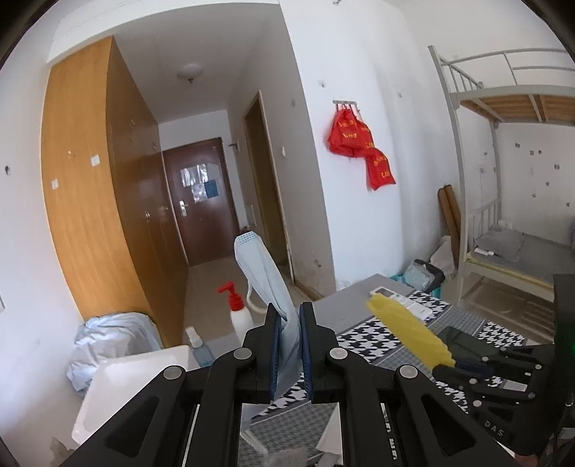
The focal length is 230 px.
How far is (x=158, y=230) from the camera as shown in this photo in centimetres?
211.8

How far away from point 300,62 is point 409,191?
1324mm

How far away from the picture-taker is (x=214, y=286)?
2.709 m

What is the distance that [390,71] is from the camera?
1.498 metres

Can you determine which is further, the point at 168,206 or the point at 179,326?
the point at 168,206

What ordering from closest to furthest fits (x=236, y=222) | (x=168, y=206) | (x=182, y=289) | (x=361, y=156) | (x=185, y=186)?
(x=361, y=156) → (x=182, y=289) → (x=168, y=206) → (x=185, y=186) → (x=236, y=222)

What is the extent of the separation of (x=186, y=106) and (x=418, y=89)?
120.05 inches

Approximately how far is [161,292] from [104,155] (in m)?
1.132

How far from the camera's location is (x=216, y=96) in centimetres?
281.3

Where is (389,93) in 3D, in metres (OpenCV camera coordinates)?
(0.850, -1.199, 1.521)

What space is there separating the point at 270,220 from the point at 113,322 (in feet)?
7.146

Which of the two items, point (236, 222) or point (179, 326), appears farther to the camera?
point (236, 222)

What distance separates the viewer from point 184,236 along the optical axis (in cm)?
355.3

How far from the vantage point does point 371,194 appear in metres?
1.567

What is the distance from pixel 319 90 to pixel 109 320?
79.91 inches

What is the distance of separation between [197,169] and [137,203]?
2119mm

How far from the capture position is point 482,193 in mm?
1551

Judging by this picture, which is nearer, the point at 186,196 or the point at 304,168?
the point at 304,168

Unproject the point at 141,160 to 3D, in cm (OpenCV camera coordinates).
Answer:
(-142.9, -74.5, 183.4)

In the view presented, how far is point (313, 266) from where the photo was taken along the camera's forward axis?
1862mm

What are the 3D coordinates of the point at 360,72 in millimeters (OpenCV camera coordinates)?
(559, -1266, 1395)

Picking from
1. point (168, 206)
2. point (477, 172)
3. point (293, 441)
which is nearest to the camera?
point (293, 441)

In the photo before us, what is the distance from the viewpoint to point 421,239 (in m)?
1.872
